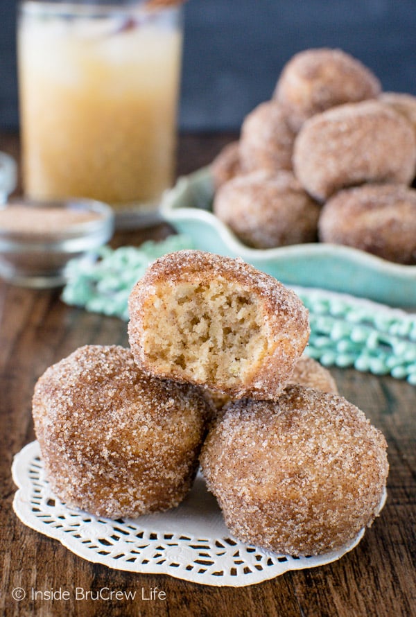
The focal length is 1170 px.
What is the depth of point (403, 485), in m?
0.32
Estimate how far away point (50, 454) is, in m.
0.30
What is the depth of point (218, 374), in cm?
28.8
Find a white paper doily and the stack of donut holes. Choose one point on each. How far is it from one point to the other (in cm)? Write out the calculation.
White paper doily: pixel (153, 536), depth ≈ 29.3 cm
Stack of donut holes: pixel (213, 414), depth ≈ 30.8 cm
Difference in the image plane ≈ 3.3 cm
Depth difference = 30.8 - 29.3 = 1.5 cm
Distance = √(difference in the image plane² + depth difference²) = √(3.3² + 1.5²) = 3.6 cm
